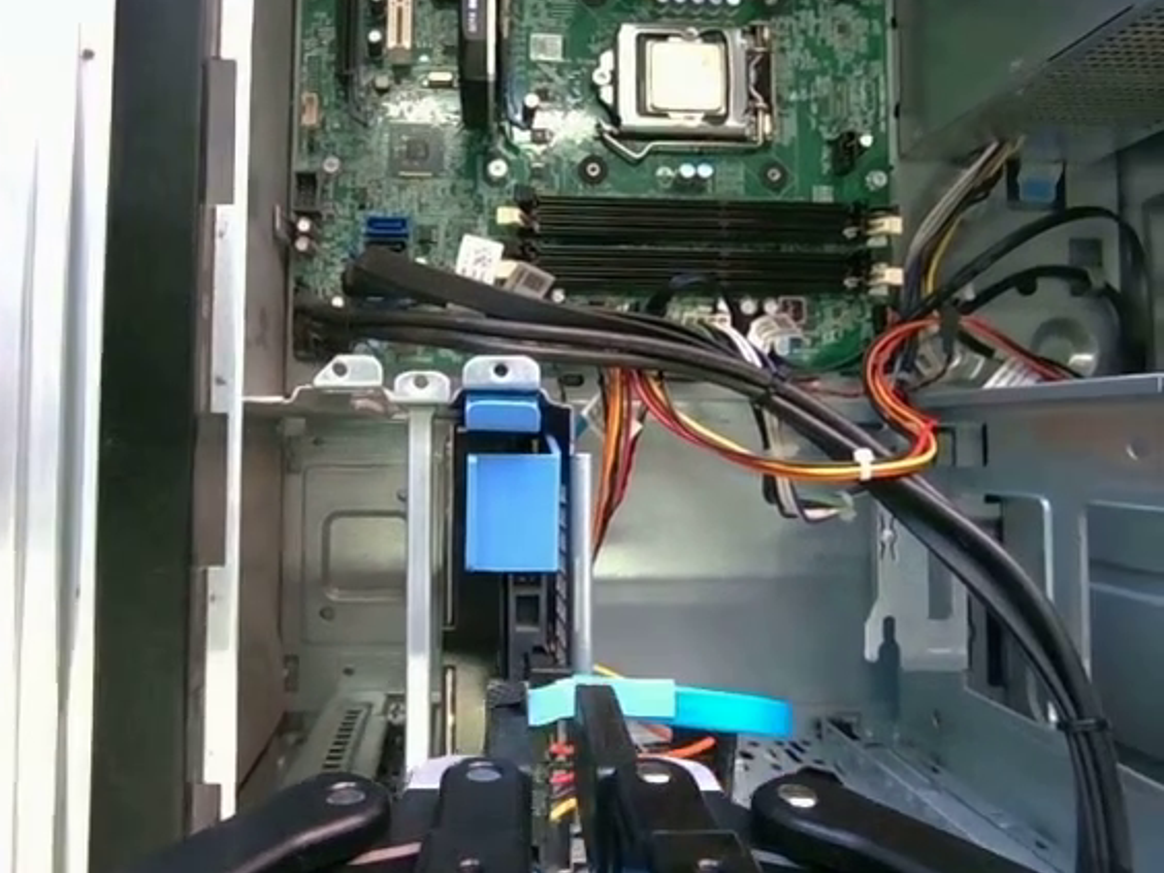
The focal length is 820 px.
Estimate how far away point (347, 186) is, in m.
0.326
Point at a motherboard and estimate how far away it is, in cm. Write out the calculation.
Location: (611, 98)
Edge pixels: (296, 128), (890, 128)
Apparent size = 890 - 296 = 594 px
Actual size ~ 24.6 cm
Depth = focal length * actual size / apparent size = 820 * 24.6 / 594 = 34.0 cm
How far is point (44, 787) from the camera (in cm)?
32.6
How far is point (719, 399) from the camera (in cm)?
34.3
